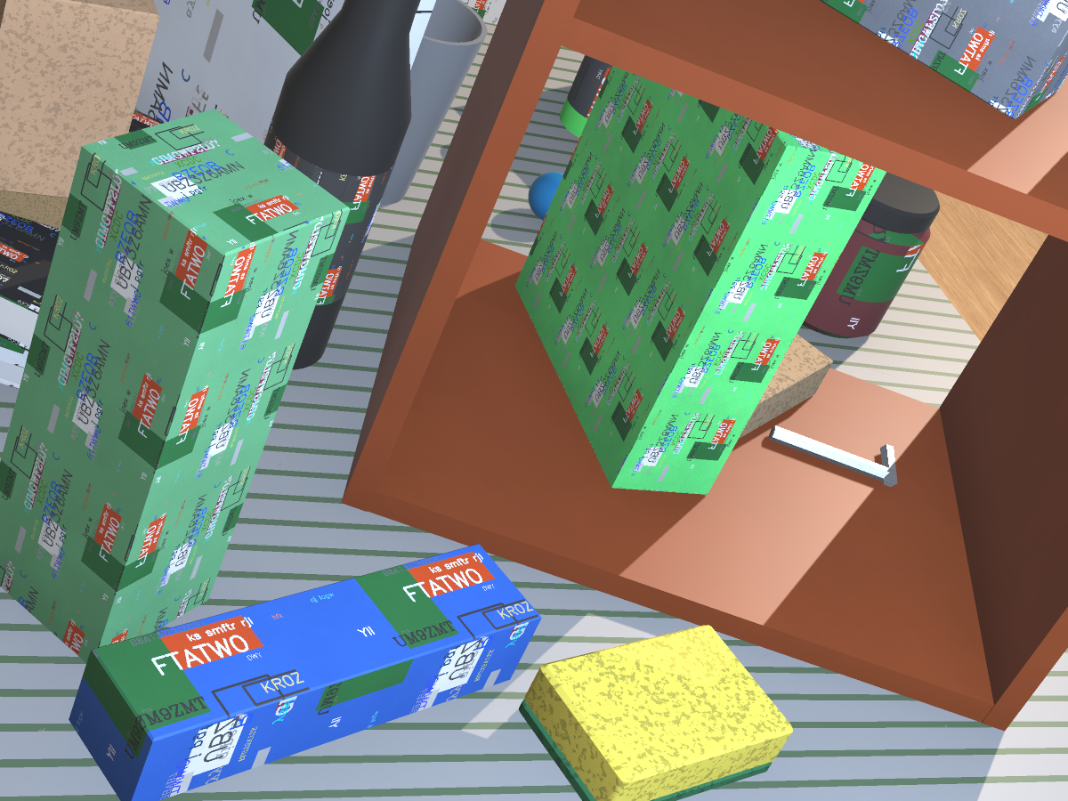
Of the point at x=805, y=574 and the sponge @ x=654, y=718, the lower depth value goes to the sponge @ x=654, y=718.
Of the box @ x=682, y=274 and the hex key @ x=840, y=456, the lower depth value goes to the box.
Of the point at x=933, y=554 and the point at x=80, y=277, the lower depth value goes to the point at x=80, y=277.
Of the point at x=651, y=287 and the point at x=400, y=235, the lower depth value goes to the point at x=651, y=287.
Of the point at x=391, y=162 and the point at x=182, y=218, the lower depth value goes to the point at x=182, y=218.
The distance separating the box @ x=682, y=274 and the hex key @ x=840, y=456 is roughly 18 centimeters.
